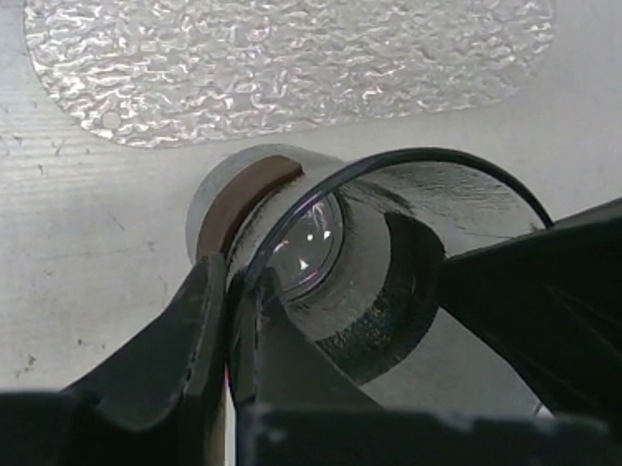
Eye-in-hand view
The photo places the spot at pixel column 555, row 266 at a depth of 5.5 inches.
Measured in 3D, the distance from the spot at pixel column 181, row 308 to the spot at pixel column 555, row 266 is 3.1 inches.
Comparing how far the spot at pixel column 334, row 61 and the spot at pixel column 52, row 162 are from the camera, the farther is the spot at pixel column 334, row 61.
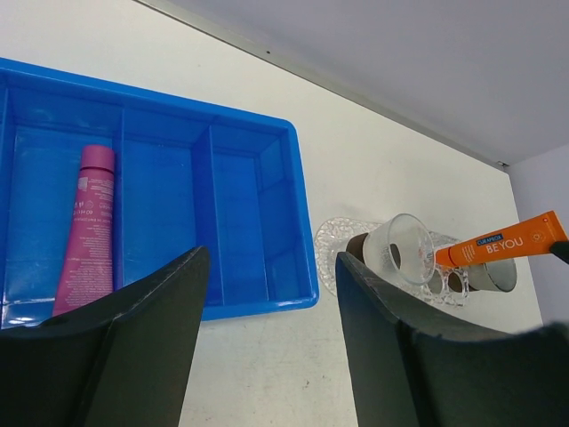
The photo places the spot at pixel column 428, row 39 at a depth of 20.3 inches.
Measured in 3D, the distance from the spot at pixel column 86, row 129 to the spot at pixel column 225, row 68 is 8.2 inches.
Comparing how far the spot at pixel column 432, row 156 and the spot at pixel column 165, row 177 are from the camera, the farther is the spot at pixel column 432, row 156.
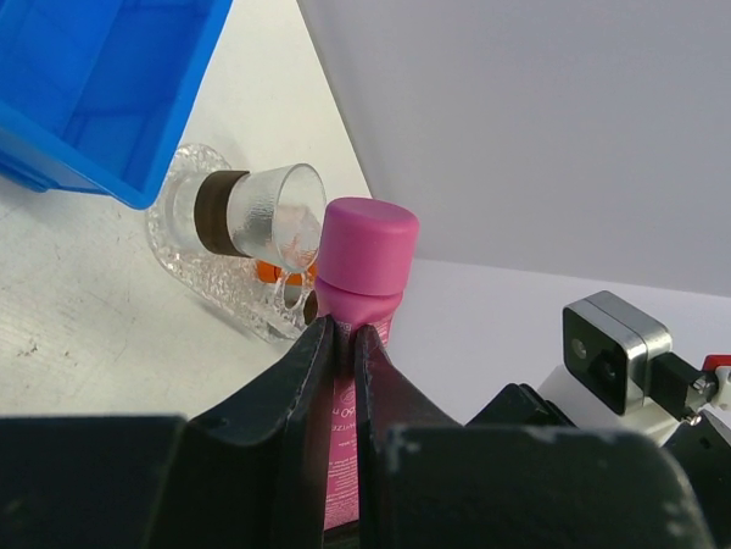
The photo places the spot at pixel column 388, row 143 at a depth of 29.5 inches.
Measured in 3D, the distance from the spot at pixel column 388, row 143 to the spot at pixel column 713, row 159 is 16.9 inches.
Comparing how far the spot at pixel column 55, row 200 and the spot at pixel column 709, row 279 are from the camera, the farther is the spot at pixel column 709, row 279.
